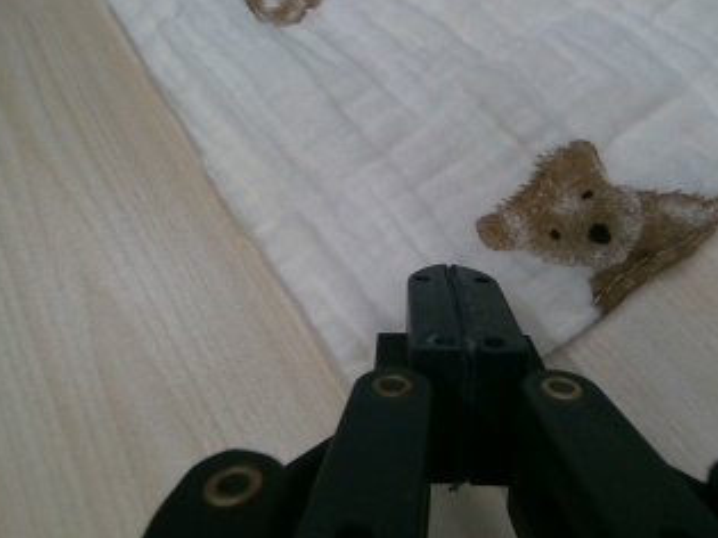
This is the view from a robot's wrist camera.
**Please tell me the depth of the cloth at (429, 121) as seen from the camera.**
13.1 centimetres

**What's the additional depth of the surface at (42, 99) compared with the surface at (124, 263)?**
2.4 centimetres

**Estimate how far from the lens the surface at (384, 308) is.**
11.6 centimetres

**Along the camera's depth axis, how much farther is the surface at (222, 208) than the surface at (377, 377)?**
6.1 centimetres

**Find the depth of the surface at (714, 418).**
9.6 centimetres

